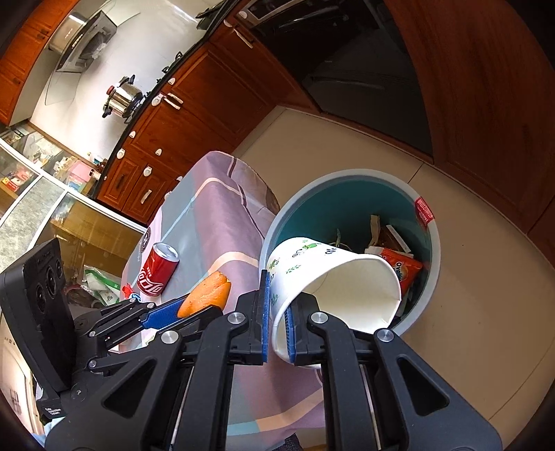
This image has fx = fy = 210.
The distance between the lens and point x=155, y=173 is 1200 millimetres.
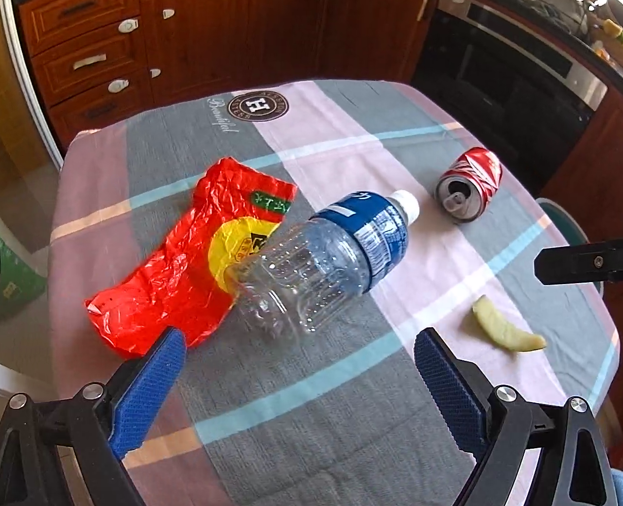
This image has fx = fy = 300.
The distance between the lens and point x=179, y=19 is 727 millimetres.
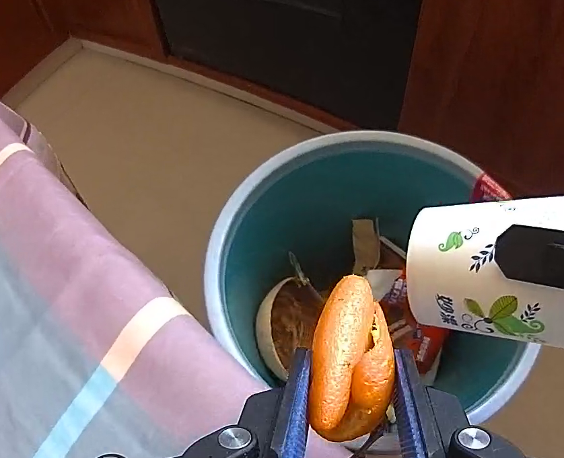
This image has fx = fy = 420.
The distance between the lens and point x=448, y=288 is 146 millimetres.
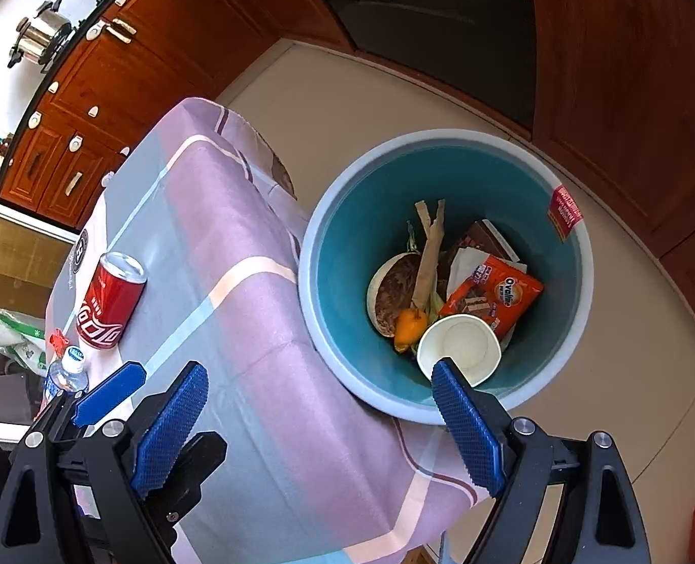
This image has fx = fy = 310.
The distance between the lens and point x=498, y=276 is 287 millimetres.
